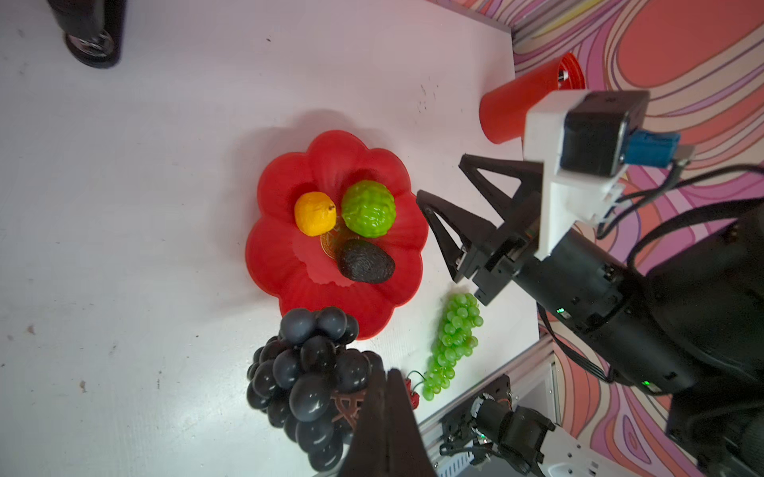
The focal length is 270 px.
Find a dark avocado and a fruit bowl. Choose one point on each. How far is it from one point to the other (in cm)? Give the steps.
Dark avocado: at (367, 265), depth ≈ 35.3 cm
Fruit bowl: at (293, 269), depth ≈ 34.6 cm
Offset across the image ≈ 9.6 cm
Depth offset = 35.3 − 34.6 = 0.7 cm
Distance = √(offset across the image² + depth offset²) = √(9.6² + 0.7²) = 9.6 cm
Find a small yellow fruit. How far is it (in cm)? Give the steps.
Location: (314, 207)
Edge pixels: (294, 214), (336, 214)
Span in pixels = 336 − 294 = 42 px
Physical span ≈ 5.2 cm
Depth = focal length × physical span ÷ span in pixels = 270 × 5.2 ÷ 42 = 33.4 cm
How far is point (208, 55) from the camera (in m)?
0.309
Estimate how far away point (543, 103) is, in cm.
14.9
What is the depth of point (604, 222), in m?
0.162
